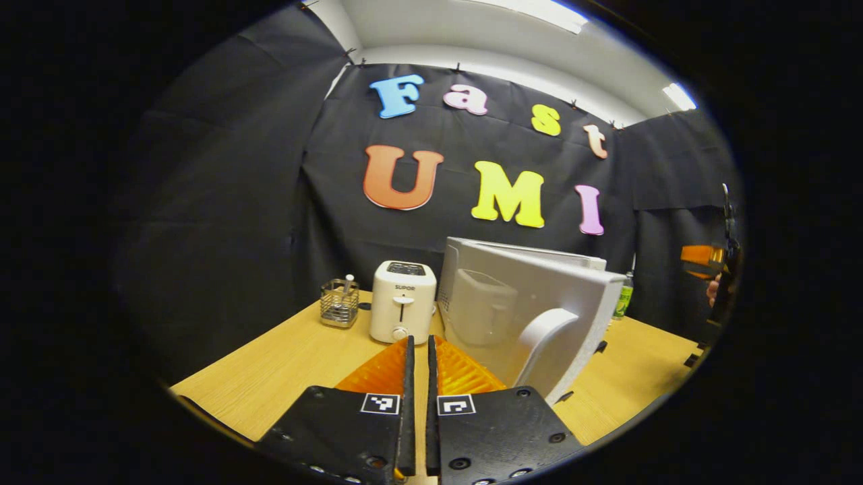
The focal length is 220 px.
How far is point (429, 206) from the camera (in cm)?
78.7
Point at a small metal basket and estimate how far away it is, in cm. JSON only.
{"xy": [340, 300], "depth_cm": 40.3}
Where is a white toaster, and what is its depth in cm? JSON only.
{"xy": [406, 281], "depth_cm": 37.0}
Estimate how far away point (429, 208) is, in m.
0.787
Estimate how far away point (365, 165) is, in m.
0.750
